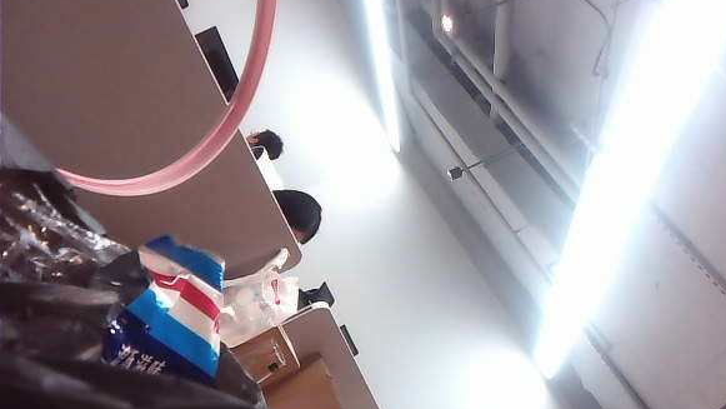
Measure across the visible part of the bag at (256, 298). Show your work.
True size ≈ 11.1 cm
Opposite edges: (244, 277), (272, 327)
Apparent size = √((272 - 244)² + (327 - 277)²) = 57 px
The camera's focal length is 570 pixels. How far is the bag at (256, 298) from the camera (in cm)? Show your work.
Depth = focal length · true size / apparent size = 570 · 11.1 / 57 = 111.0 cm
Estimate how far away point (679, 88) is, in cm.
233.8
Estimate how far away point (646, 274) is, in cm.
330.8
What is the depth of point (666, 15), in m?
2.231
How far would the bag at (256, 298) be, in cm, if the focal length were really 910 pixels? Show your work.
Depth = focal length · true size / apparent size = 910 · 11.1 / 57 = 177.2 cm
